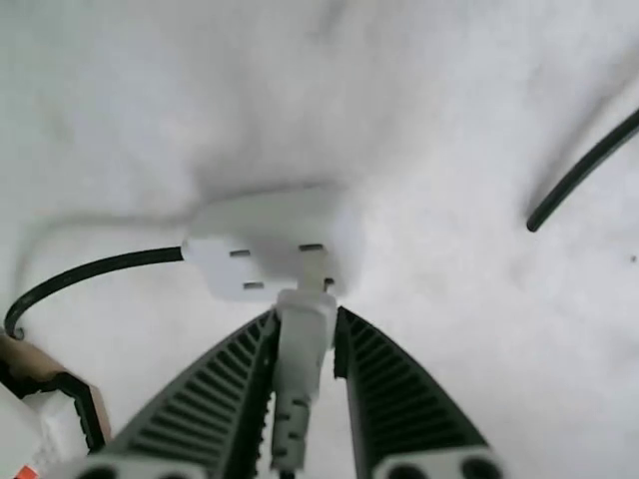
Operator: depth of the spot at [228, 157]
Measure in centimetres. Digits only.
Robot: 13.6
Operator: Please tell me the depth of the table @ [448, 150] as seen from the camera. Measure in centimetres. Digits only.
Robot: 11.7
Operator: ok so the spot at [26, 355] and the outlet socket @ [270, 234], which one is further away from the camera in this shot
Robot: spot at [26, 355]
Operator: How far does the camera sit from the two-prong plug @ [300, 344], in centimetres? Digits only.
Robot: 11.5
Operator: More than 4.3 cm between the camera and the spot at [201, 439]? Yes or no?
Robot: Yes.
